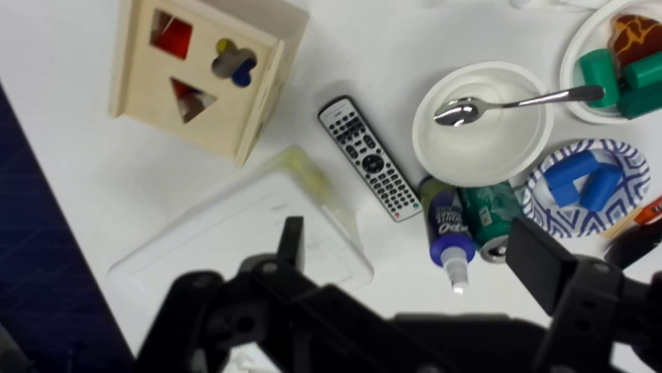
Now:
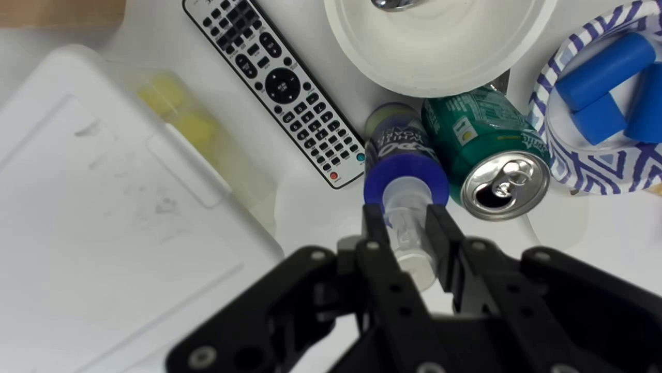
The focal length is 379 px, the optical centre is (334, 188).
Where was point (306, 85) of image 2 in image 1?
[387, 164]
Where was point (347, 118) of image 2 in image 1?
[408, 180]
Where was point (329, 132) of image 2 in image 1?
[398, 191]
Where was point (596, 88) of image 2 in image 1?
[564, 178]
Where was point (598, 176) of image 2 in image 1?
[560, 226]
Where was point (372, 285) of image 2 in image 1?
on the gripper
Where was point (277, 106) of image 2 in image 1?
[367, 174]
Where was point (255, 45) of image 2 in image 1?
[359, 141]
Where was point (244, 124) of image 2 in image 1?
[340, 178]
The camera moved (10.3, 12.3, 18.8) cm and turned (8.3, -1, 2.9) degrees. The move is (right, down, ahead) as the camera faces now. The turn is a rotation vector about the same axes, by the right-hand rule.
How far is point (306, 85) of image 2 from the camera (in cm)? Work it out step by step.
In image 1: (387, 164)
Lens distortion: small
Corrected for the turn = (387, 164) rotated by (-8.3, 1, -2.9) degrees = (394, 216)
Parallax in y = 216 - 85 = 131 px
Pixels from centre = 216 - 188 = 28 px
Depth = (focal length · move down - pixels from centre · move ahead) / parallax = (379 · 12.3 - 28 · 18.8) / 131 = (4661.7 - 526.4) / 131 = 4135.3 / 131 = 31.6 cm
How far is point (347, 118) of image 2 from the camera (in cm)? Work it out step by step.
In image 1: (408, 180)
Lens distortion: small
Corrected for the turn = (408, 180) rotated by (-8.3, 1, -2.9) degrees = (416, 231)
Parallax in y = 231 - 118 = 113 px
Pixels from centre = 231 - 188 = 43 px
Depth = (focal length · move down - pixels from centre · move ahead) / parallax = (379 · 12.3 - 43 · 18.8) / 113 = (4661.7 - 808.4) / 113 = 3853.3 / 113 = 34.1 cm
